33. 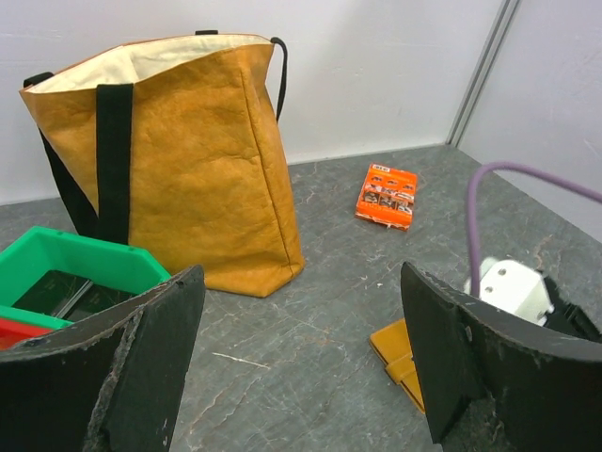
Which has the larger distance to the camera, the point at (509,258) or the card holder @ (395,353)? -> The point at (509,258).
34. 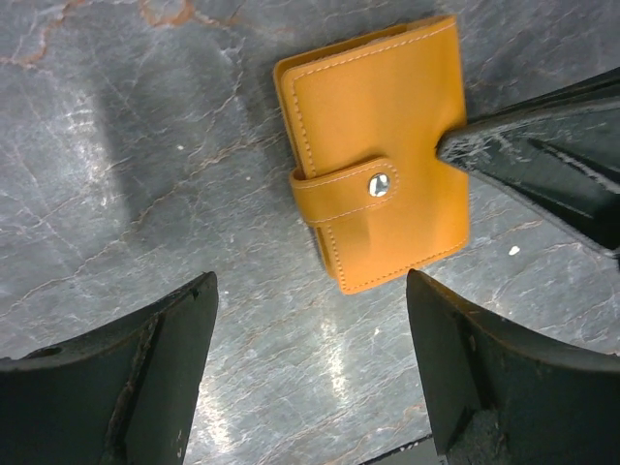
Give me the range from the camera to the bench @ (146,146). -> ~142 mm.
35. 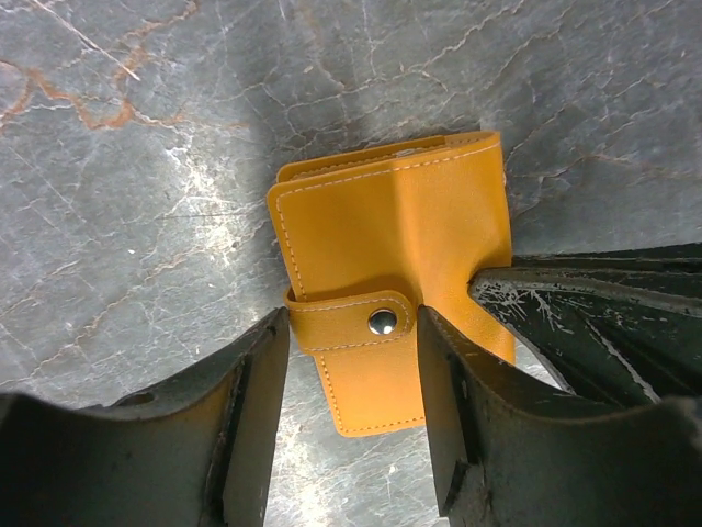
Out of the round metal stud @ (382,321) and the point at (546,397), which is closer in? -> The point at (546,397).
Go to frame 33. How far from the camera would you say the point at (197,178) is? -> ~418 mm.
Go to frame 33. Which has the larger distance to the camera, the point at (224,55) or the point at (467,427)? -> The point at (224,55).
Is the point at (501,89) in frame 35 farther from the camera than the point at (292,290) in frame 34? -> Nope.
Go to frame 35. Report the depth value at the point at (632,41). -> ~141 mm.
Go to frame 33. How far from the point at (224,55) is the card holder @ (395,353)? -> ~379 mm.
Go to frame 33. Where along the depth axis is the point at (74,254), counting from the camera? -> ~440 mm.
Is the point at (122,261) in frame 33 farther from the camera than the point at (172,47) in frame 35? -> Yep.
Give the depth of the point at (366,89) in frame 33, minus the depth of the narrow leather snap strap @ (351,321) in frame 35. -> 652 mm.
